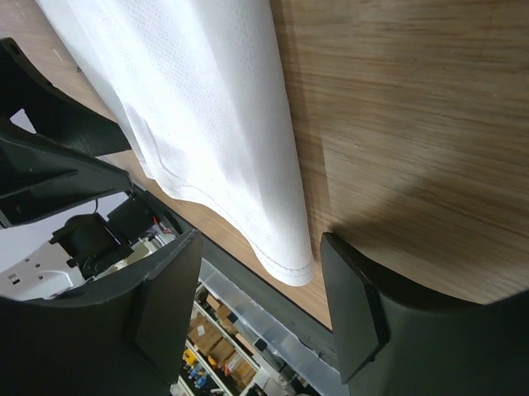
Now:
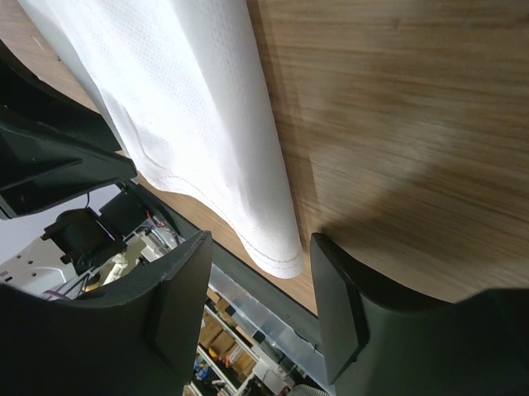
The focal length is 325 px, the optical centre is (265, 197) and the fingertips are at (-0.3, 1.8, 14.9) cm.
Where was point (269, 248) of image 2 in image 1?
[282, 257]
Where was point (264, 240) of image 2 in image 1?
[277, 249]
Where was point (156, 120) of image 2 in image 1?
[175, 131]
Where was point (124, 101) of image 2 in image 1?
[144, 113]
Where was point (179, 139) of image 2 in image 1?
[198, 152]
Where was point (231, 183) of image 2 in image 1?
[246, 193]
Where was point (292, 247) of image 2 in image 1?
[304, 257]
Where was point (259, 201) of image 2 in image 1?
[275, 212]
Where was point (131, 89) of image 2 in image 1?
[155, 104]
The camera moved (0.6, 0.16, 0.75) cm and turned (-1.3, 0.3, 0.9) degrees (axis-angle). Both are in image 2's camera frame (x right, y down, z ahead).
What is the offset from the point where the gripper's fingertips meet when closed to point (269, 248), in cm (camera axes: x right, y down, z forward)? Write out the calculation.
Same point in image 1: (282, 257)
Lens distortion: small
Without the rotation = (282, 257) rotated by (1.3, -0.3, -0.9) degrees = (281, 249)
Parallax in x = 281 - 269 = 12 px
Pixels from centre = 281 - 265 = 16 px
Depth = (focal length * move right - pixels from centre * move ahead) / parallax = (325 * 0.6 - 16 * 0.75) / 12 = (195 - 12) / 12 = 183 / 12 = 15.2 cm
Right of the camera = (x - centre x) * depth / focal length = (269 - 265) * 15.2 / 325 = 0.2 cm
Down from the camera = (y - centre y) * depth / focal length = (248 - 197) * 15.2 / 325 = 2.4 cm
From the fingertips = (right, down, depth) - fingertips = (0.2, 2.4, 15.2) - (-0.3, 1.8, 14.9) = (0.5, 0.6, 0.3) cm
Between the fingers? yes
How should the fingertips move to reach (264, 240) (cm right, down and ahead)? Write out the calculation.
Same point in image 1: (277, 249)
Lens distortion: small
Without the rotation = (277, 249) rotated by (1.3, -0.3, -0.9) degrees = (276, 241)
Parallax in x = 276 - 264 = 12 px
Pixels from centre = 276 - 265 = 11 px
Depth = (focal length * move right - pixels from centre * move ahead) / parallax = (325 * 0.6 - 11 * 0.75) / 12 = (195 - 8.25) / 12 = 186.75 / 12 = 15.6 cm
Right of the camera = (x - centre x) * depth / focal length = (264 - 265) * 15.6 / 325 = 0.0 cm
Down from the camera = (y - centre y) * depth / focal length = (240 - 197) * 15.6 / 325 = 2.1 cm
From the fingertips = (right, down, depth) - fingertips = (0.0, 2.1, 15.6) - (-0.3, 1.8, 14.9) = (0.3, 0.3, 0.7) cm
Between the fingers? yes
